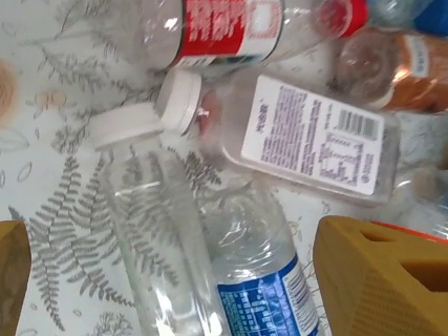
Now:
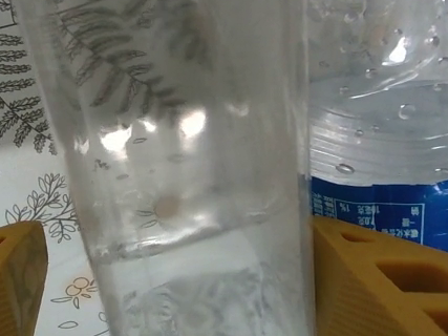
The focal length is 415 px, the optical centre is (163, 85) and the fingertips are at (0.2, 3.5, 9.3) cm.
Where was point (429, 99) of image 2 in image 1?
[248, 243]
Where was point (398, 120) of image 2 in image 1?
[239, 252]
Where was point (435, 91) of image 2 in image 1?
[250, 240]
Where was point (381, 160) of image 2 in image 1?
[239, 270]
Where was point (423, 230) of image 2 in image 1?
[266, 299]
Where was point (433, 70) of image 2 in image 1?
[247, 232]
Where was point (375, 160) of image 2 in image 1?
[237, 270]
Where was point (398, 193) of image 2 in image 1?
[250, 284]
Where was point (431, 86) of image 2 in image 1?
[248, 238]
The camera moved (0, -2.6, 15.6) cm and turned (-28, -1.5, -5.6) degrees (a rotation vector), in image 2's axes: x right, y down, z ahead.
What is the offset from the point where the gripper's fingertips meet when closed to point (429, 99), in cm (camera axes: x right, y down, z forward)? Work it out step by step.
In image 1: (248, 243)
Lens distortion: small
With the camera's turn undone = (248, 243) rotated by (28, 1.5, 5.6) degrees = (249, 41)
Parallax in x = 249 − 429 = -180 px
Pixels from centre = 249 − 163 = 86 px
Depth = (focal length × move right − pixels from centre × move ahead) ÷ parallax = (415 × 0 − 86 × 15.6) ÷ (-180) = (0 − 1341.6) ÷ (-180) = -1341.6 ÷ (-180) = 7.5 cm
Right of the camera = (x − centre x) × depth ÷ focal length = (429 − 163) × 7.5 ÷ 415 = 4.8 cm
Down from the camera = (y − centre y) × depth ÷ focal length = (99 − 85) × 7.5 ÷ 415 = 0.3 cm
From the fingertips = (right, down, depth) − fingertips = (4.8, 0.3, 7.5) − (0.2, 3.5, 9.3) = (4.6, -3.2, -1.8) cm
If I closed now, would that point be between the fingertips? no
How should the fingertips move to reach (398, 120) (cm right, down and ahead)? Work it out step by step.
In image 1: (239, 252)
Lens distortion: small
With the camera's turn undone = (239, 252) rotated by (28, 1.5, 5.6) degrees = (239, 48)
Parallax in x = 239 − 398 = -159 px
Pixels from centre = 239 − 163 = 76 px
Depth = (focal length × move right − pixels from centre × move ahead) ÷ parallax = (415 × 0 − 76 × 15.6) ÷ (-159) = (0 − 1185.6) ÷ (-159) = -1185.6 ÷ (-159) = 7.5 cm
Right of the camera = (x − centre x) × depth ÷ focal length = (398 − 163) × 7.5 ÷ 415 = 4.2 cm
Down from the camera = (y − centre y) × depth ÷ focal length = (120 − 85) × 7.5 ÷ 415 = 0.6 cm
From the fingertips = (right, down, depth) − fingertips = (4.2, 0.6, 7.5) − (0.2, 3.5, 9.3) = (4.0, -2.9, -1.8) cm
If I closed now, would that point be between the fingertips? no
